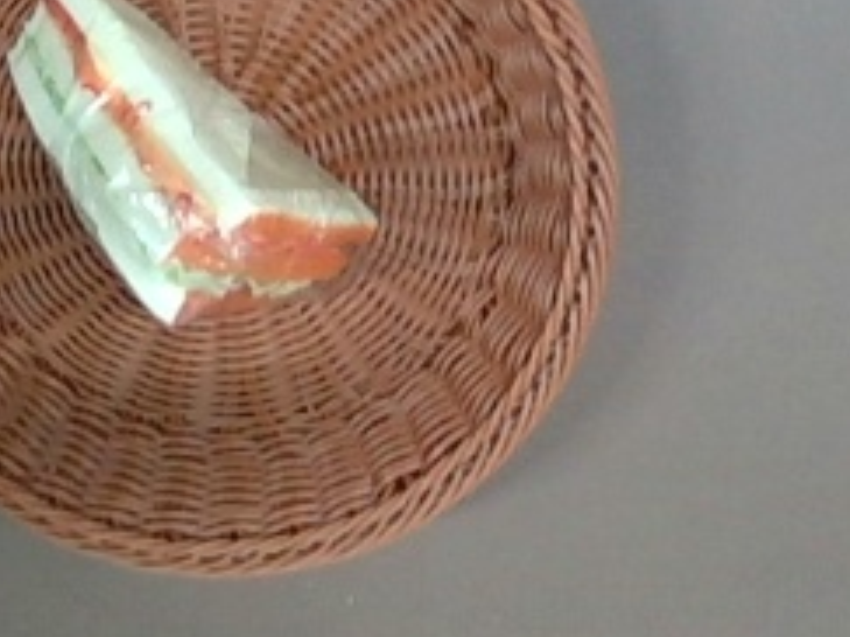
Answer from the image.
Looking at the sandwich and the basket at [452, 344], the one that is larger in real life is the basket.
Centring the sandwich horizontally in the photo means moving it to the right.
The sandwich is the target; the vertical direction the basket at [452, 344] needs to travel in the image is up.
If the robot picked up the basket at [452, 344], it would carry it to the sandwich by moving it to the left in the frame.
